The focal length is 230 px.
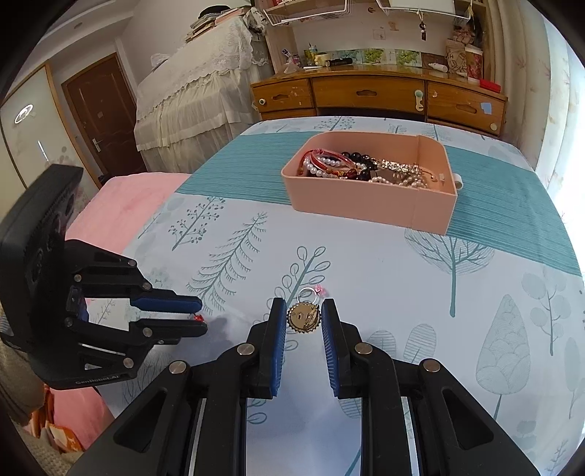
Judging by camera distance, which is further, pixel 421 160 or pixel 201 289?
pixel 421 160

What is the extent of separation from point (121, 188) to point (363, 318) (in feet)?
4.945

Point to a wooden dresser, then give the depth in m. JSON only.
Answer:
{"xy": [365, 95], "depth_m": 0.778}

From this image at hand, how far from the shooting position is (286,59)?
3.312 ft

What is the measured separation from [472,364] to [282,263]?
201mm

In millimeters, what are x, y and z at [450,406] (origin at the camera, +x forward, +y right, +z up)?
(45, 46, -48)

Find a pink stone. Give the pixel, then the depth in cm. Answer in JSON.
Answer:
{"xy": [311, 292], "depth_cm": 20.0}

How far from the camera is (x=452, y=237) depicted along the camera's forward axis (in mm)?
204

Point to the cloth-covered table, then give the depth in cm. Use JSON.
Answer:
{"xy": [475, 330], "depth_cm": 13.9}

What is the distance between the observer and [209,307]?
0.691ft

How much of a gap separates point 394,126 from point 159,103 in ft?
6.255

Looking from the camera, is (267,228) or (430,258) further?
(267,228)

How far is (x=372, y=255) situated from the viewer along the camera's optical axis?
0.697 ft

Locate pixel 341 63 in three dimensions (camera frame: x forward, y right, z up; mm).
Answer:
(995, 240, 1103)

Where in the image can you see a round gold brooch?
[304,319]

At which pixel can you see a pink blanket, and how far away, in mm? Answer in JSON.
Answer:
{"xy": [120, 204], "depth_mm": 851}

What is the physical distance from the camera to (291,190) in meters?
0.261

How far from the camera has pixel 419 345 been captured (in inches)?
5.81

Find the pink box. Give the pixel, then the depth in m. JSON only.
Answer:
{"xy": [365, 208], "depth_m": 0.234}

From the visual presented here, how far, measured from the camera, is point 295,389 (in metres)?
0.148

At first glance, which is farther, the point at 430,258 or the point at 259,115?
the point at 259,115

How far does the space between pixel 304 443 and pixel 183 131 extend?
1.770 m

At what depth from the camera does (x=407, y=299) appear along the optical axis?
0.175 m
